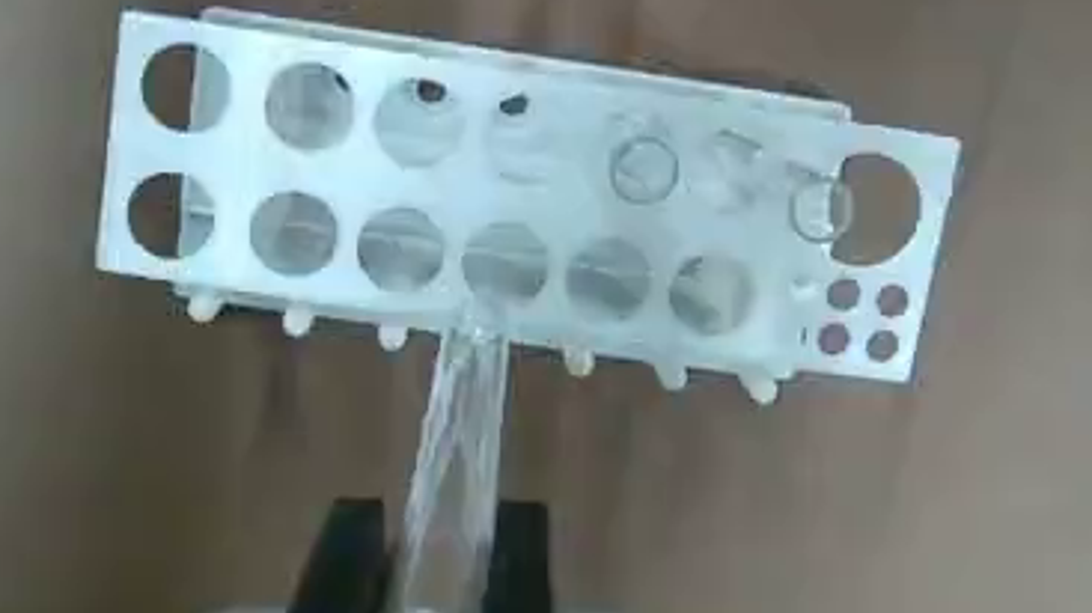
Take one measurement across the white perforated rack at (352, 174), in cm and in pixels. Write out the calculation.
True size ≈ 22.0 cm
Opposite edges: (112, 150), (933, 270)
Size in the image = √((933 - 112)² + (270 - 150)²) = 830 px
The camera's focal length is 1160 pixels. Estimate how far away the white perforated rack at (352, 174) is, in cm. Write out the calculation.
Depth = focal length × true size / size in the image = 1160 × 22.0 / 830 = 30.7 cm
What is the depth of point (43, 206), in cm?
39.6
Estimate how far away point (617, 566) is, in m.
0.425
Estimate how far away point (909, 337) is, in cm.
31.3
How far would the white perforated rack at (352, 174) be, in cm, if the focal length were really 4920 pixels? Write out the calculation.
Depth = focal length × true size / size in the image = 4920 × 22.0 / 830 = 130.4 cm
